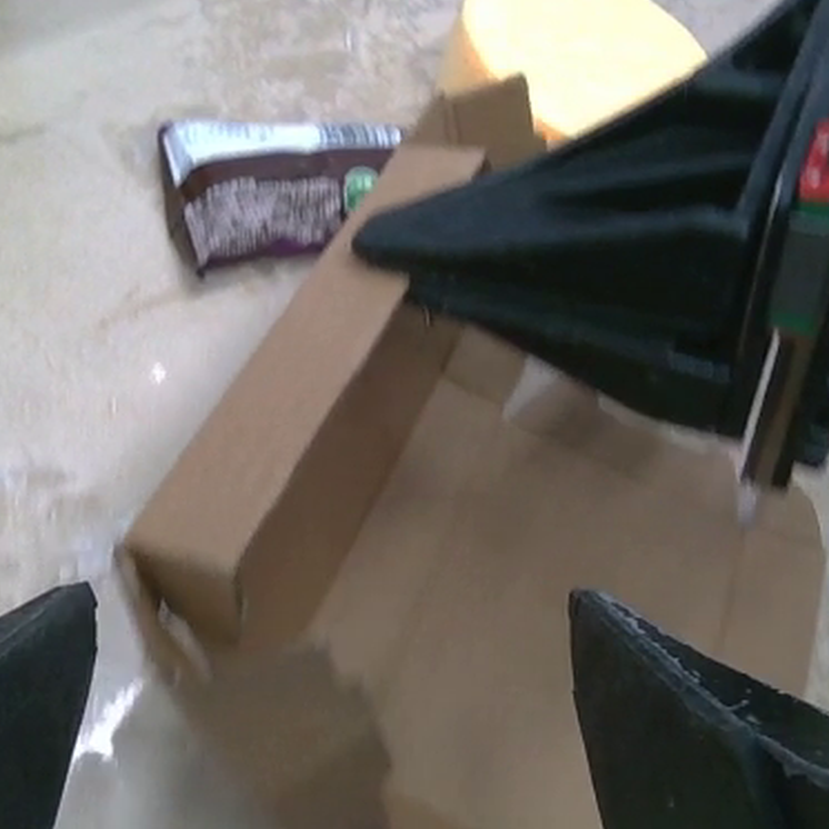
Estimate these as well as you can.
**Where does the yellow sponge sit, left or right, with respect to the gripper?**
right

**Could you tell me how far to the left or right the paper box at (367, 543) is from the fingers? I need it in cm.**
0.6 to the right

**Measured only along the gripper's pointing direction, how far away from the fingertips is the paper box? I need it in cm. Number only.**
6.5

